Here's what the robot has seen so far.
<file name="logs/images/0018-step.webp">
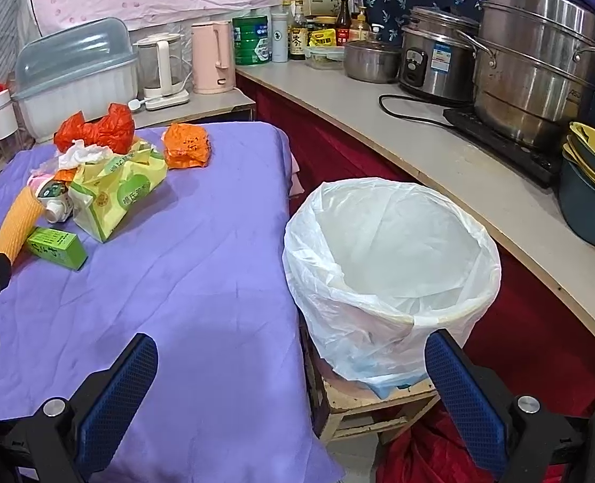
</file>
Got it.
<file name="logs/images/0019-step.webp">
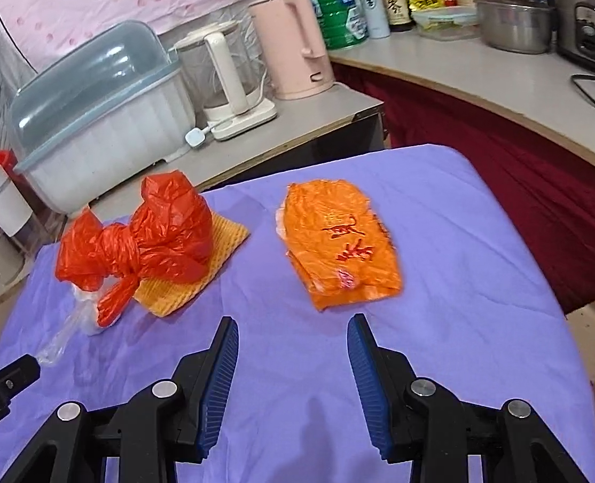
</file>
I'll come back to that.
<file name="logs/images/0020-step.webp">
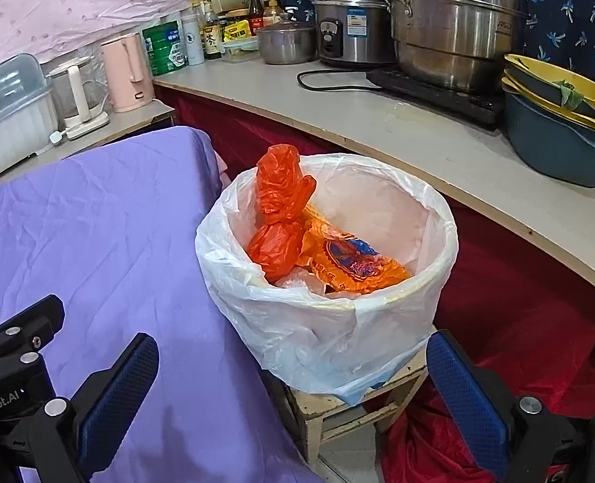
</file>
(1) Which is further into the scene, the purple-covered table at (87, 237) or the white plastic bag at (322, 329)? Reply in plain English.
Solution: The purple-covered table, it's more distant.
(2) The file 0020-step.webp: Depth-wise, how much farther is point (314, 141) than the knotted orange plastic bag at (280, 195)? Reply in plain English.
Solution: That's about 6.7 inches.
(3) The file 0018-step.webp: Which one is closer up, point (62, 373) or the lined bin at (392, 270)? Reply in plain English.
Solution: Should be point (62, 373).
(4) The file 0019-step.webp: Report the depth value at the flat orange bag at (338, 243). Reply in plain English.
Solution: 10.6 inches or so.
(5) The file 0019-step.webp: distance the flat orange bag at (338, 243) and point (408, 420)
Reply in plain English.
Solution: Approximately 8.0 inches.
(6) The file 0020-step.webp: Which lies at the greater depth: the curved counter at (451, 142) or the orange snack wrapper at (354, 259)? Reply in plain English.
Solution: The curved counter is the farther one.
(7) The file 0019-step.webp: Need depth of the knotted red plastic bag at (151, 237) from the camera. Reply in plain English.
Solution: Approximately 10.5 inches.
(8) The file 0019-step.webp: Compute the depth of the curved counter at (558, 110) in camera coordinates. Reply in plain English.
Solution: Close to 12.4 inches.
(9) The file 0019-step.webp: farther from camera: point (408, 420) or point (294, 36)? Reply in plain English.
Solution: Point (294, 36) sits farther back.
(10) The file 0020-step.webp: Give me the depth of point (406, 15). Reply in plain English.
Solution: Close to 18.0 inches.
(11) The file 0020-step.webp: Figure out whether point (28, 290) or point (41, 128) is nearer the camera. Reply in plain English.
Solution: That's point (28, 290).
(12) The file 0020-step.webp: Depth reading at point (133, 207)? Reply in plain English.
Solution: 16.7 inches or so.
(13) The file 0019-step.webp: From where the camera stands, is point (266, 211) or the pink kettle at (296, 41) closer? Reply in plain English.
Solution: The closer one is point (266, 211).
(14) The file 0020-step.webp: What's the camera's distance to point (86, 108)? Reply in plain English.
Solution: That's 29.3 inches.
